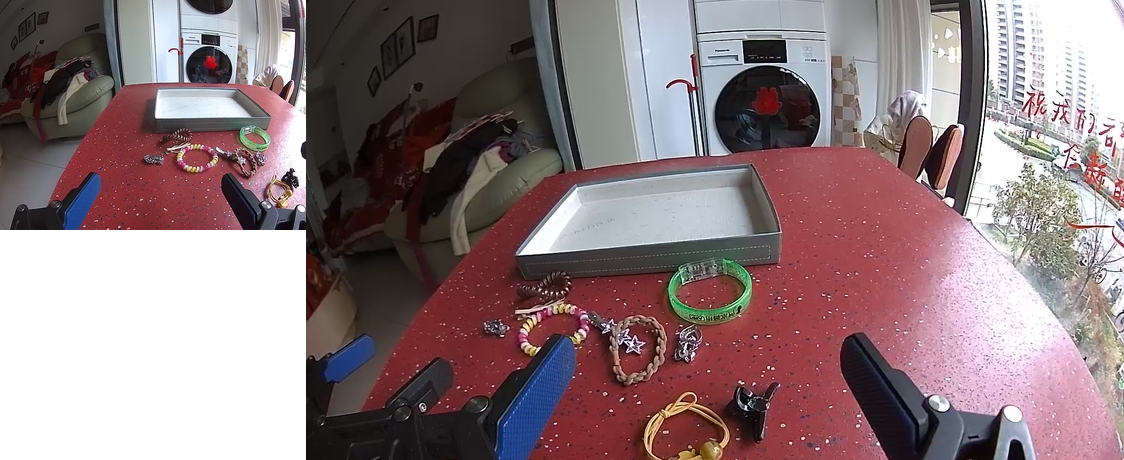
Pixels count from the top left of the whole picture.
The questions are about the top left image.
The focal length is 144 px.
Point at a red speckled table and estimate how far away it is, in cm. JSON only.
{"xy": [135, 217], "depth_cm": 16.0}
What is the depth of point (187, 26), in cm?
110.3
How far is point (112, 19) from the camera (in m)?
0.884
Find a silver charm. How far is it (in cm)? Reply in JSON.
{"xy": [154, 159], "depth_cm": 23.8}
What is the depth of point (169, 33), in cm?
119.4
